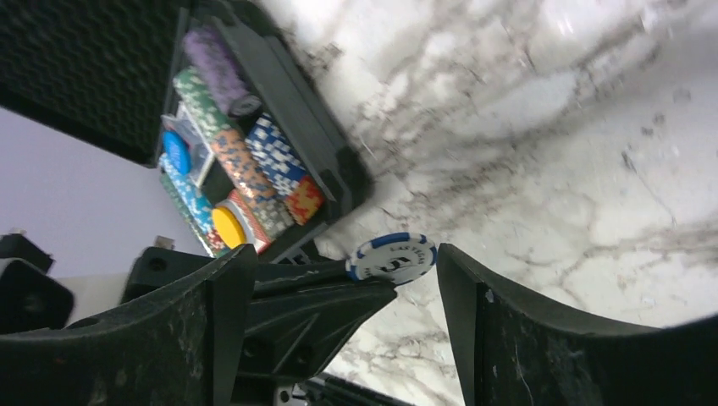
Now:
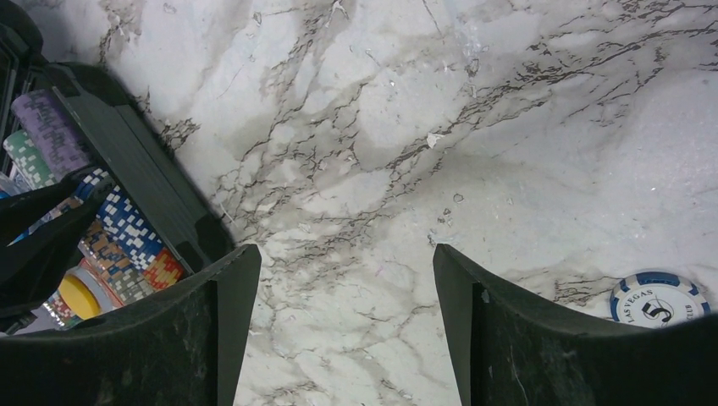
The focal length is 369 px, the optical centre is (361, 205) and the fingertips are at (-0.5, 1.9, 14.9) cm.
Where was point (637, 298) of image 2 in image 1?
out of view
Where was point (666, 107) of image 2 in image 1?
out of view
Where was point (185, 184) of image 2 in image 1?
[326, 116]
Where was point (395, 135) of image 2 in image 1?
[592, 20]
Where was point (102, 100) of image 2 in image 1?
[255, 31]
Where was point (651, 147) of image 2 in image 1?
out of view
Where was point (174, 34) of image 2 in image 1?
out of view
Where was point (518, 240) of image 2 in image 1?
out of view
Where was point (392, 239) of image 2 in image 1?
[568, 162]
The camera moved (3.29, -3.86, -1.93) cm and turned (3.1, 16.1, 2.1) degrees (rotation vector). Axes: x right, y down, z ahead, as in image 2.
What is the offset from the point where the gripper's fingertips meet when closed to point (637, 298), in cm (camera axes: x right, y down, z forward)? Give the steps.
Match in image 1: out of view, so can't triangulate
Depth ≈ 19.2 cm
Right of the camera ≈ 14.6 cm
Down from the camera ≈ 4.9 cm
From the fingertips = (right, down, depth) - fingertips = (14.6, 4.9, 19.2) - (-0.5, 1.9, 14.9) = (15.1, 3.0, 4.3) cm
Would the fingertips close on that exact spot? no
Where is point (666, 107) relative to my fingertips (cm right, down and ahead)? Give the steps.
Match in image 1: out of view, so can't triangulate
Depth ≈ 15.7 cm
Right of the camera ≈ 13.2 cm
Down from the camera ≈ -4.2 cm
From the fingertips = (right, down, depth) - fingertips = (13.2, -4.2, 15.7) - (-0.5, 1.9, 14.9) = (13.7, -6.1, 0.8) cm
Would the fingertips close on that exact spot? no
